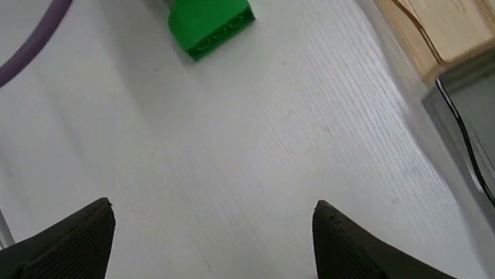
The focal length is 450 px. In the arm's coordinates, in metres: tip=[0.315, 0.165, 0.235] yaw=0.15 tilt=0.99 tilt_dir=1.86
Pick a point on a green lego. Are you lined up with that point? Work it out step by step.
Green lego: at (205, 20)
Going straight down, the gripper lands at: (277, 206)
Offset right in the image ≈ -0.054 m
Offset up in the image ≈ 0.148 m
Image right, in the arm's axes = (cos(yaw), sin(yaw)) = (cos(0.15), sin(0.15)) = (0.989, 0.149)
Image up, in the arm's axes = (-sin(yaw), cos(yaw)) = (-0.149, 0.989)
Move = offset right × image right + offset up × image up = -0.054 × (0.989, 0.149) + 0.148 × (-0.149, 0.989) = (-0.075, 0.138) m
New position = tip + move = (0.315, 0.165) + (-0.075, 0.138) = (0.240, 0.303) m
Length of the move = √((-0.075)² + 0.138²) = 0.157 m
Lined up (within 0.02 m)? 0.157 ≥ 0.02, so no
